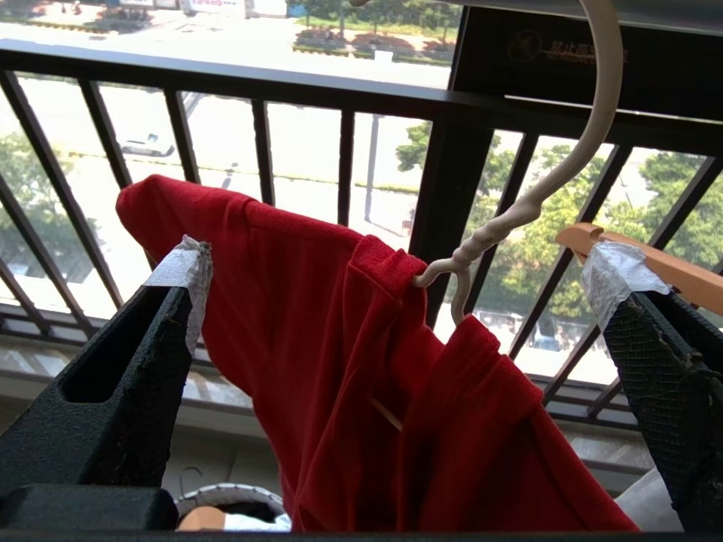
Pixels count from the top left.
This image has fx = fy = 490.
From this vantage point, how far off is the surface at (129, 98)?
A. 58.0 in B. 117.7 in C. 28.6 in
C. 28.6 in
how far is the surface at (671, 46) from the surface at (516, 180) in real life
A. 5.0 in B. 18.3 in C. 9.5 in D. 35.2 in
C. 9.5 in
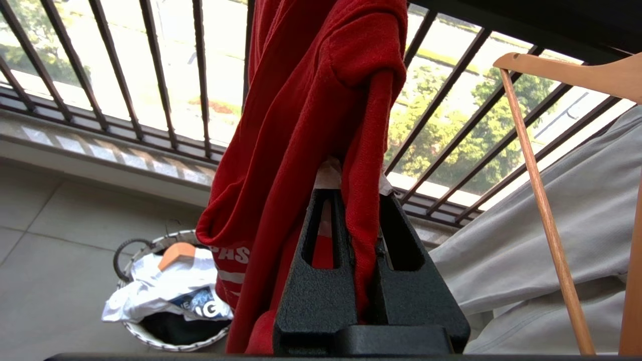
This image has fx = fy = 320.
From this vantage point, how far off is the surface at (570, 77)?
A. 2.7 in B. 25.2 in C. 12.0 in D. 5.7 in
C. 12.0 in
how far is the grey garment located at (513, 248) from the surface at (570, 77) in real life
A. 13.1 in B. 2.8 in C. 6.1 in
A. 13.1 in
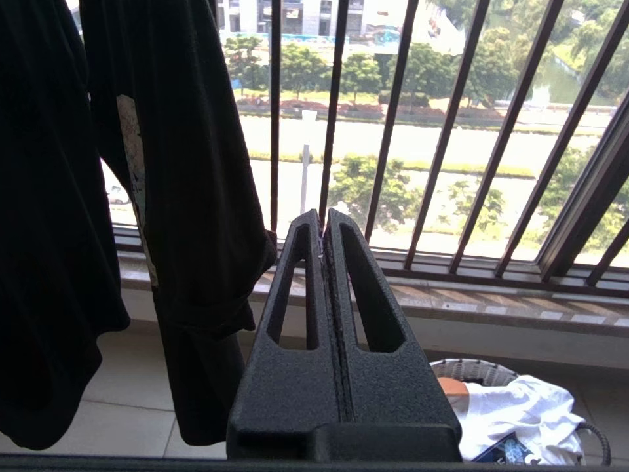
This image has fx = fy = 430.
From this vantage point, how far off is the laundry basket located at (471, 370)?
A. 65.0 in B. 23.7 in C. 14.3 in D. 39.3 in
D. 39.3 in
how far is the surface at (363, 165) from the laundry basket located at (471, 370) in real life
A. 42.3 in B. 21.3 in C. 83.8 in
B. 21.3 in
